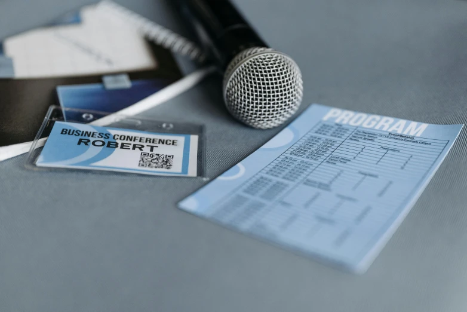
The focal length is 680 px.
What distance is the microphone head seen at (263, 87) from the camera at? 0.421 m
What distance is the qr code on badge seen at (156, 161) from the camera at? 0.411 m
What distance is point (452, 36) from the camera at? 0.531 m
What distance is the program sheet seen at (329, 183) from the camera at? 0.387 m
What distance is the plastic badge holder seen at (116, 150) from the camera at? 0.415 m
